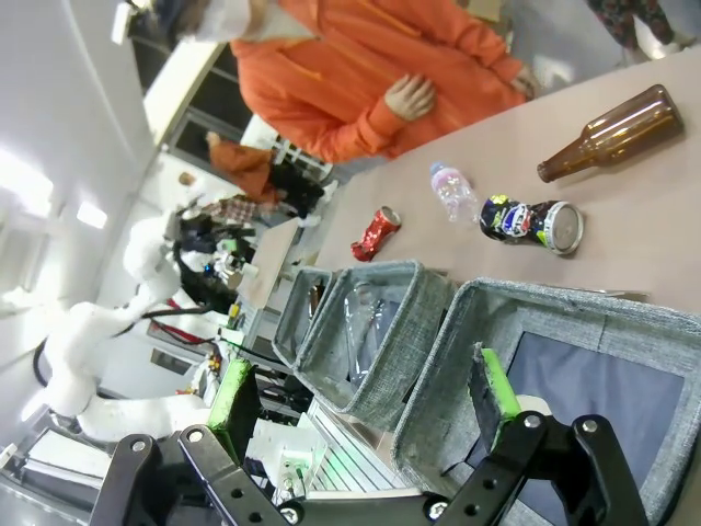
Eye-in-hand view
> Compute the depth of the point at (19, 183) in camera coordinates.
2.04 metres
> what is the distance from camera to the point at (162, 292) minus the distance to the point at (410, 210)
0.14 metres
> I need to know: is the point at (282, 399) over 6 metres from the camera?
No
